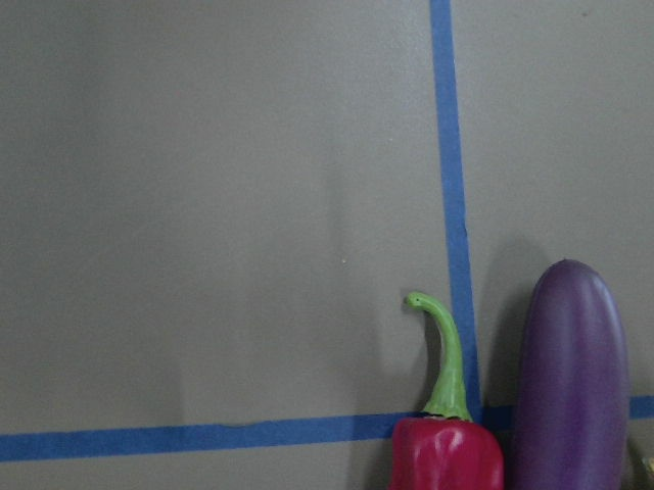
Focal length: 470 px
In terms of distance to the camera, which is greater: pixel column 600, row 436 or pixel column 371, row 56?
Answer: pixel column 371, row 56
